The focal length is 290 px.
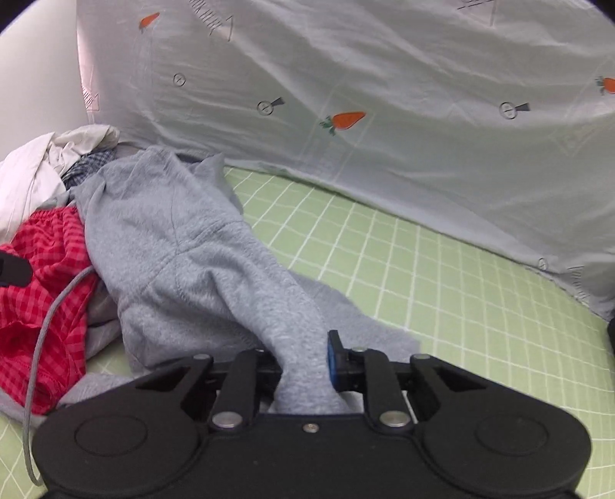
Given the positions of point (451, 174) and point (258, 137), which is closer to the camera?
point (451, 174)

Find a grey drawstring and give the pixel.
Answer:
(44, 326)

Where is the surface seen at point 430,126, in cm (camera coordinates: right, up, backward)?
(18.5, 21.8, -38.7)

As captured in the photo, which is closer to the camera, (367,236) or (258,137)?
(367,236)

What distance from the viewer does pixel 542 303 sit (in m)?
0.373

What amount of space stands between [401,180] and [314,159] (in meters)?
0.160

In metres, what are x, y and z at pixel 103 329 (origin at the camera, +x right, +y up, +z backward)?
(-0.206, -0.064, -0.219)

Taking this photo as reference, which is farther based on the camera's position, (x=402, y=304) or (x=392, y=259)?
(x=392, y=259)

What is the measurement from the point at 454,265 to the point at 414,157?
191 mm

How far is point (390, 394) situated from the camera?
2.49 inches

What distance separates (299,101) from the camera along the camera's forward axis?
421 mm

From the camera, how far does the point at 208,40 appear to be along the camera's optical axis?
0.358m

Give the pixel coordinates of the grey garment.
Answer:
(200,268)

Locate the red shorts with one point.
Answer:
(42, 292)

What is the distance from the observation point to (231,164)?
0.504m

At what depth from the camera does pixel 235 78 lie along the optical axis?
1.336 feet

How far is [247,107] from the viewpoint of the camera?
0.447 meters

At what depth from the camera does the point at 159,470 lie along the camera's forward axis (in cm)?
3.6

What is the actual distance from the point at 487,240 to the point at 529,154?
17.9cm

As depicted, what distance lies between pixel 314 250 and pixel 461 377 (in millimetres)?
316
